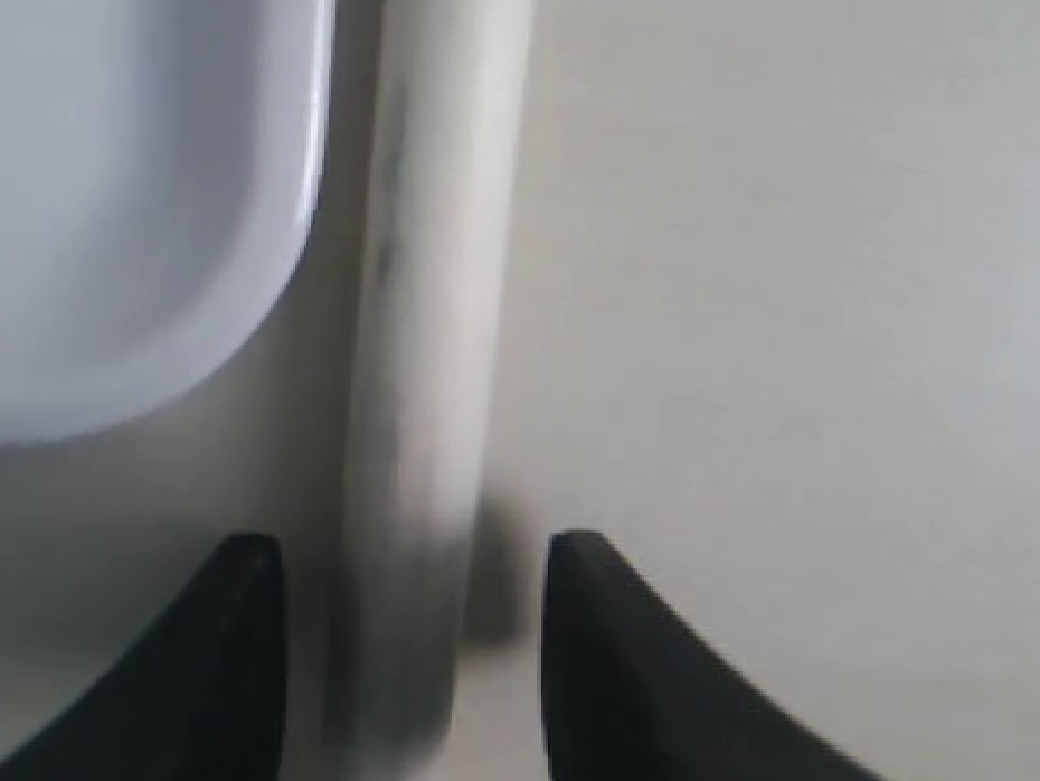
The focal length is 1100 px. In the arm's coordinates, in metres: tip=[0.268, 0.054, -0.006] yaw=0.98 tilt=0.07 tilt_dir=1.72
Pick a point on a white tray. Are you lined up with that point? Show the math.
White tray: at (14, 52)
Going straight down, the gripper lands at: (420, 622)
Error right in the image ≈ -0.041 m
Error up in the image ≈ 0.059 m
Image right, in the arm's axes = (cos(yaw), sin(yaw)) = (cos(0.98), sin(0.98)) = (0.557, 0.830)
Image up, in the arm's axes = (-sin(yaw), cos(yaw)) = (-0.830, 0.557)
Move = error right · image right + error up · image up = -0.041 · (0.557, 0.830) + 0.059 · (-0.830, 0.557) = (-0.072, -0.001) m
Target = tip + move = (0.268, 0.054) + (-0.072, -0.001) = (0.196, 0.053) m
Distance to move = √((-0.072)² + (-0.001)²) = 0.072 m
Lined up (within 0.02 m)? 0.072 ≥ 0.02, so no
